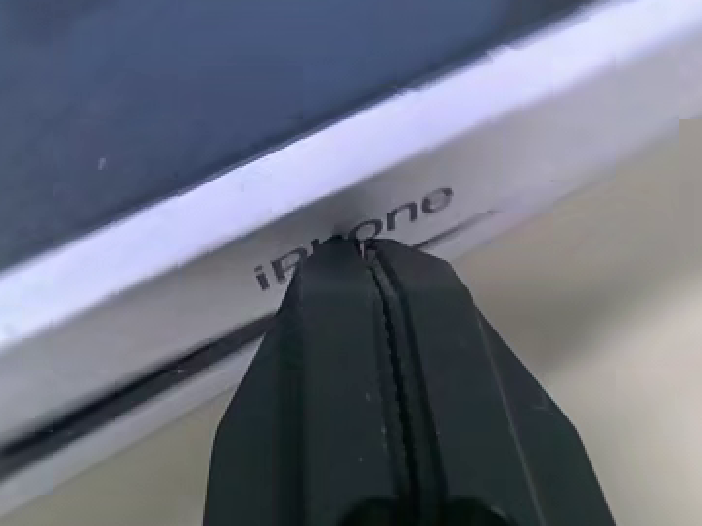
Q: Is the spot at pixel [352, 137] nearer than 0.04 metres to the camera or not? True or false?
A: False.
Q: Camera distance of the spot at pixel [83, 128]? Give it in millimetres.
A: 89 millimetres.
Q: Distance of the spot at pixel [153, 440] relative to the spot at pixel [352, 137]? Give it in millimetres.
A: 72 millimetres.
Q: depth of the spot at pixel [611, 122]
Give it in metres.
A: 0.102 metres.
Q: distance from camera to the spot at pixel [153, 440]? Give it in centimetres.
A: 13.4 centimetres.
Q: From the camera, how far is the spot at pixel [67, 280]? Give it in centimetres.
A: 8.2 centimetres.
